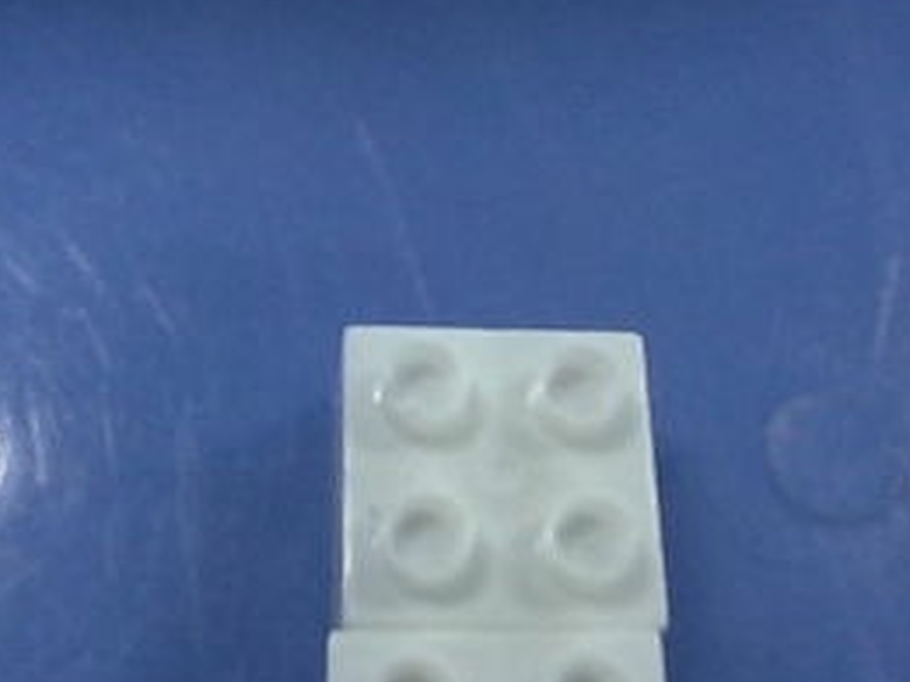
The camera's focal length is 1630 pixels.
[request] Looking at the picture, what's the actual width of the block located at (498, 494) in mm? Roughly is fine. Return JSON.
[reply] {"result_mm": 31}
[request] Find the distance between the block located at (498, 494) and the camera. (Unit: mm) Roughly is fine. Return JSON.
[reply] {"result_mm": 165}
